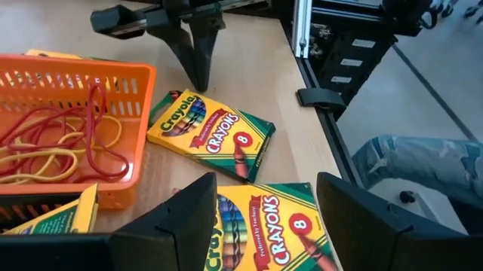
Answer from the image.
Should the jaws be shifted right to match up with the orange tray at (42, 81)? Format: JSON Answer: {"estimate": false}
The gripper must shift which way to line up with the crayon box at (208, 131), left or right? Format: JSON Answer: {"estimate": "left"}
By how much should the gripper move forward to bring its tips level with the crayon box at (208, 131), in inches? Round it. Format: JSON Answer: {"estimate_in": 5}
